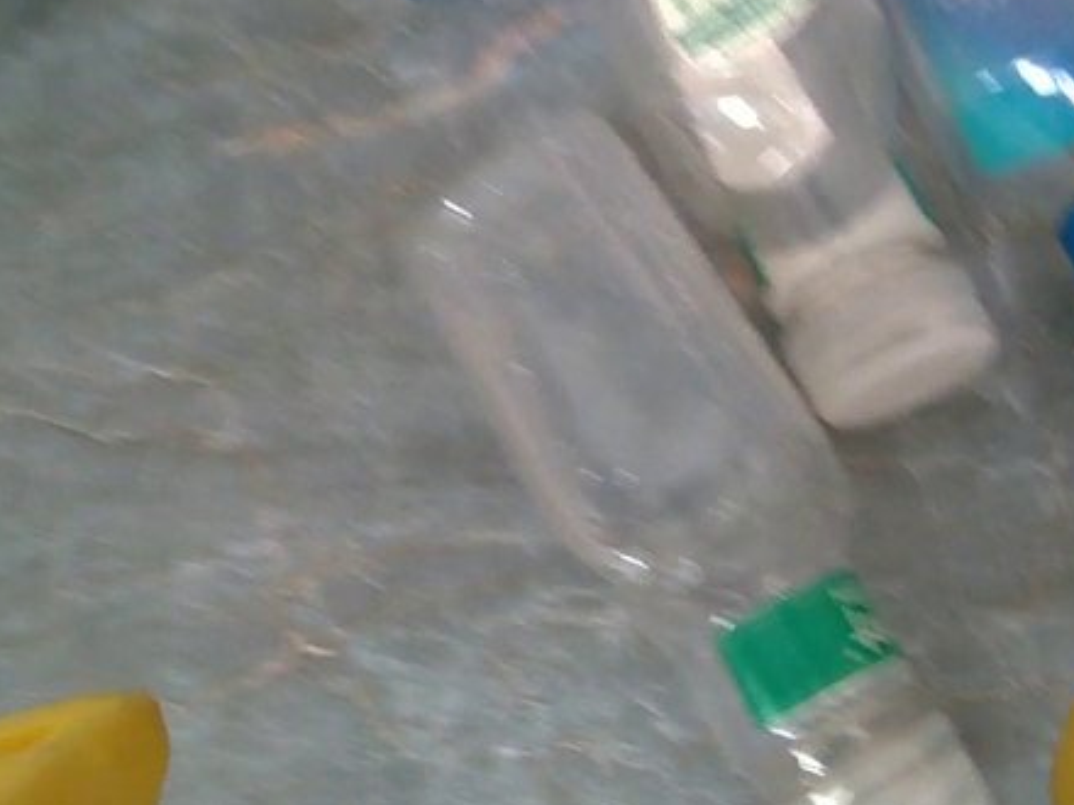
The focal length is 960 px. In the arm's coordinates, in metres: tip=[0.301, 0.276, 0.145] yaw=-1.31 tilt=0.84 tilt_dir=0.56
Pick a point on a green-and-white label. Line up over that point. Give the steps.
Green-and-white label: at (760, 123)
Going straight down, the gripper lands at: (763, 730)
Gap right in the image ≈ 0.007 m
Gap up in the image ≈ 0.120 m
Image right, in the arm's axes = (cos(yaw), sin(yaw)) = (cos(-1.31), sin(-1.31)) = (0.258, -0.966)
Image up, in the arm's axes = (-sin(yaw), cos(yaw)) = (0.966, 0.258)
Move = gap right × image right + gap up × image up = 0.007 × (0.258, -0.966) + 0.120 × (0.966, 0.258) = (0.118, 0.024) m
Target = tip + move = (0.301, 0.276) + (0.118, 0.024) = (0.419, 0.300) m
Distance to move = √(0.118² + 0.024²) = 0.120 m
Lined up before moving (within 0.02 m)? 0.120 ≥ 0.02, so no
